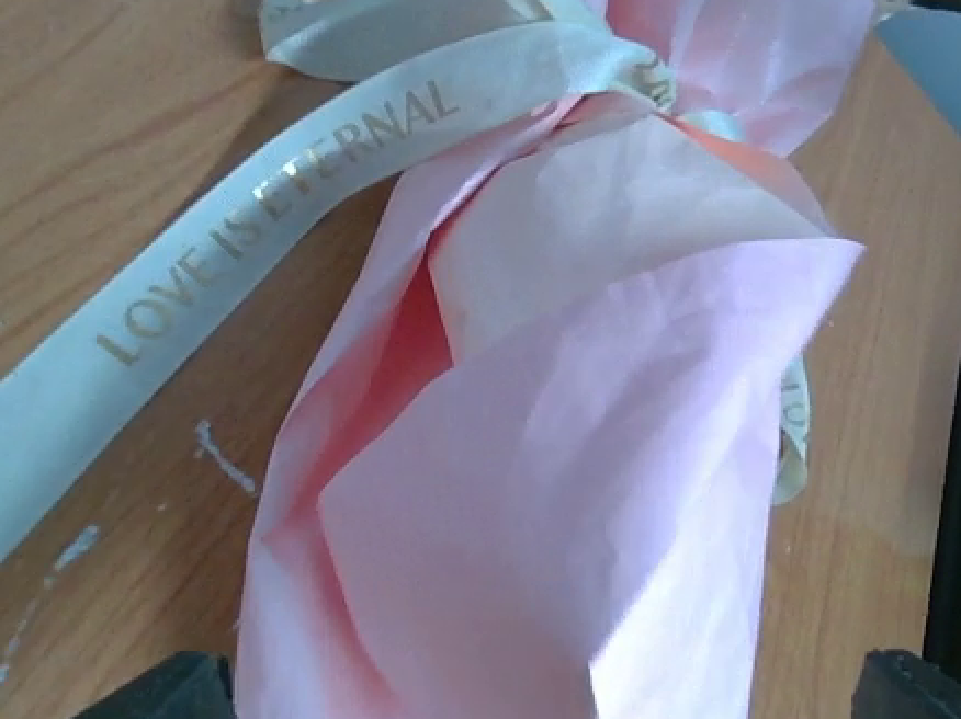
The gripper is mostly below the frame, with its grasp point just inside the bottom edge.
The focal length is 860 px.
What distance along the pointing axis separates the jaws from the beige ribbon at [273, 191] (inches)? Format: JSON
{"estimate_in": 5.4}

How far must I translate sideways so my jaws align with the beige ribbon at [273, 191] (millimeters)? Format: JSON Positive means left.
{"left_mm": 65}

